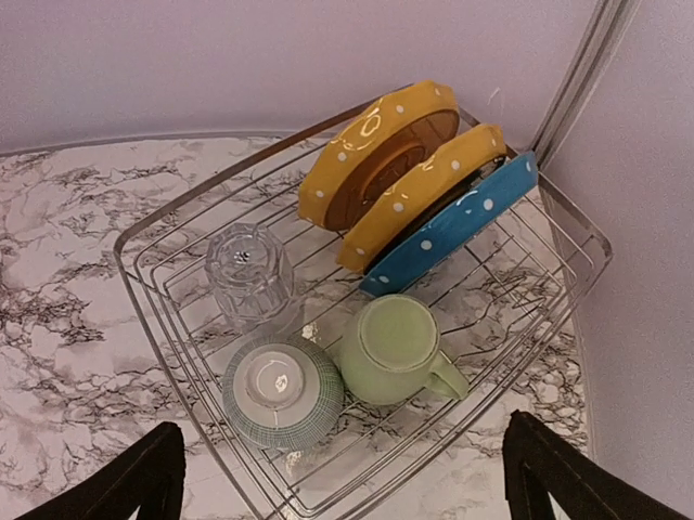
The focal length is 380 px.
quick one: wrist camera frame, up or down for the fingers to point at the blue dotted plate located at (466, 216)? Up
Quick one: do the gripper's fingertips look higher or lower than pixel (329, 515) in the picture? Higher
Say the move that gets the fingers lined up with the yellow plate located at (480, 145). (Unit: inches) Right 4 inches, up 2 inches
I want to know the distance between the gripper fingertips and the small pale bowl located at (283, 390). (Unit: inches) About 8 inches
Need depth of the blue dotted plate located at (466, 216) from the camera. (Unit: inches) About 9 inches
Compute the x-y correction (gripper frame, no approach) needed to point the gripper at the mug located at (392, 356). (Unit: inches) Right 1 inch, down 3 inches
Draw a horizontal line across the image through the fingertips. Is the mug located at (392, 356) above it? Yes
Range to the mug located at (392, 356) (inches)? About 10 inches
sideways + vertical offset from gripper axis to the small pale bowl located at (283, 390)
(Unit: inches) Left 2 inches, down 5 inches
